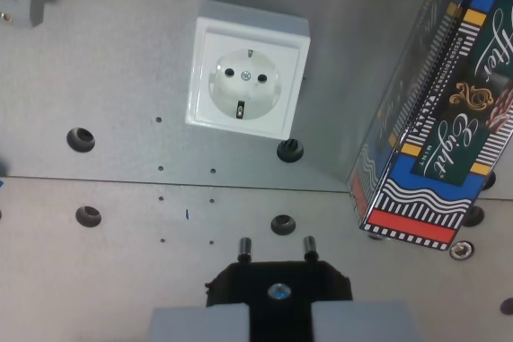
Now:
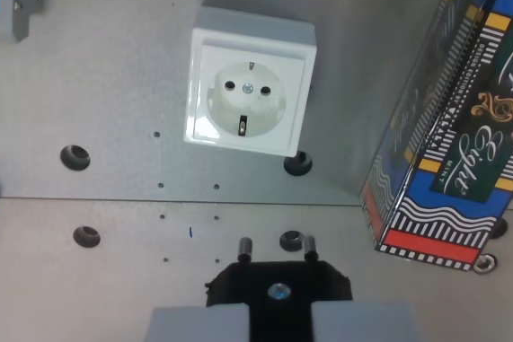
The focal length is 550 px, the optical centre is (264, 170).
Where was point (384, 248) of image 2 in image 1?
[368, 227]
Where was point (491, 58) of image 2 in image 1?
[468, 51]
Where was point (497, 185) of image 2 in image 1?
[472, 169]
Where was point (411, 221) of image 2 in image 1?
[393, 201]
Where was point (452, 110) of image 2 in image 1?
[432, 98]
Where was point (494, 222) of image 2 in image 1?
[469, 204]
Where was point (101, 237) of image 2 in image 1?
[102, 217]
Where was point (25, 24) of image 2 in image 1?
[41, 11]
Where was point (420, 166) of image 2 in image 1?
[403, 150]
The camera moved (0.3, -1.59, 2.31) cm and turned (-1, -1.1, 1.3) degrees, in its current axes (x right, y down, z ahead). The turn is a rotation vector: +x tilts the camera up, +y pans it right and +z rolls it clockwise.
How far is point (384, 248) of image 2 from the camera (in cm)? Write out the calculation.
Match in image 1: (368, 227)
Lens distortion: small
With the camera's turn undone = (368, 227) rotated by (1, 1.1, -1.3) degrees = (380, 215)
Shift in y = 215 − 248 = -33 px
Pixels from centre = 215 − 170 = 45 px
Depth = (focal length × move down − pixels from centre × move ahead) / shift = (550 × (-1.59) − 45 × 2.31) / (-33) = (-874.5 − 103.95) / (-33) = -978.45 / (-33) = 29.7 cm
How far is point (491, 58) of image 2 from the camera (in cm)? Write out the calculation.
Match in image 1: (468, 51)
Lens distortion: small
With the camera's turn undone = (468, 51) rotated by (1, 1.1, -1.3) degrees = (478, 35)
Shift in y = 35 − 58 = -23 px
Pixels from centre = 35 − 170 = -135 px
Depth = (focal length × move down − pixels from centre × move ahead) / shift = (550 × (-1.59) − (-135) × 2.31) / (-23) = (-874.5 − (-311.85)) / (-23) = -562.65 / (-23) = 24.5 cm
